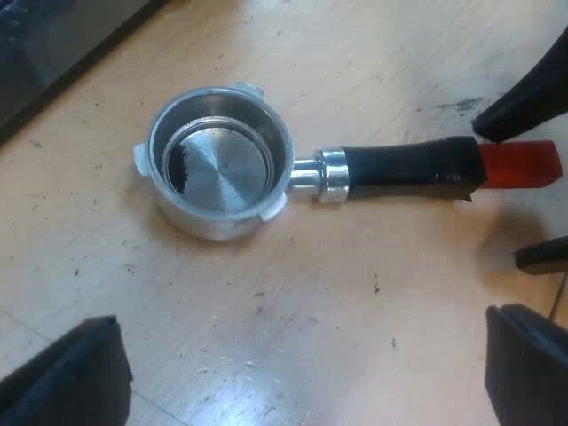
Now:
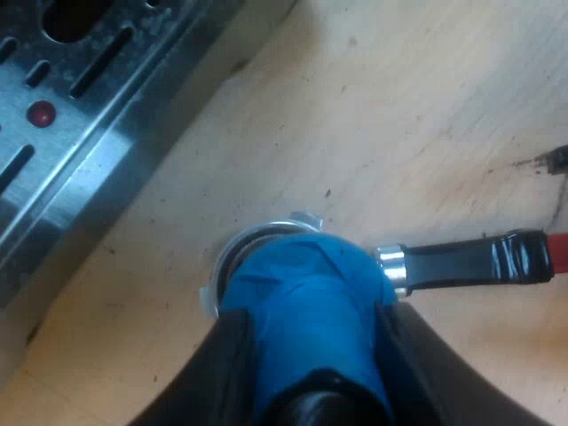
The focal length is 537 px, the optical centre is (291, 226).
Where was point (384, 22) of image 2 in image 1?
out of view
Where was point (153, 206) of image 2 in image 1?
[87, 108]
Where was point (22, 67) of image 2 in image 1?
out of view
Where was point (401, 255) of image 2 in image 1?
[343, 154]
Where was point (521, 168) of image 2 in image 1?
[446, 110]
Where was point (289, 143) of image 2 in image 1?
[229, 69]
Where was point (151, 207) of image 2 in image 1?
[84, 109]
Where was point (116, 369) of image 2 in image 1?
[31, 259]
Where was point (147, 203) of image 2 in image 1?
[81, 105]
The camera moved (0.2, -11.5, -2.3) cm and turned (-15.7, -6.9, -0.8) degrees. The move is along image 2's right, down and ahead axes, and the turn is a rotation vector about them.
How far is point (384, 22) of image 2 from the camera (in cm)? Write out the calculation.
Match in image 1: out of view, so can't triangulate
Depth by eye ≈ 29.7 cm
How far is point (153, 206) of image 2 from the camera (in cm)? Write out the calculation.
Match in image 1: (87, 108)
Lens distortion: small
With the camera's turn undone = (87, 108) rotated by (15.7, 6.9, 0.8) degrees = (144, -55)
Disparity in y = -55 - 206 = -261 px
Pixels from centre = -55 - 226 = -281 px
Depth = (focal length · move down - pixels from centre · move ahead) / disparity = (537 · (-11.5) - (-281) · (-2.3)) / (-261) = (-6175.5 - 646.3) / (-261) = -6821.8 / (-261) = 26.1 cm
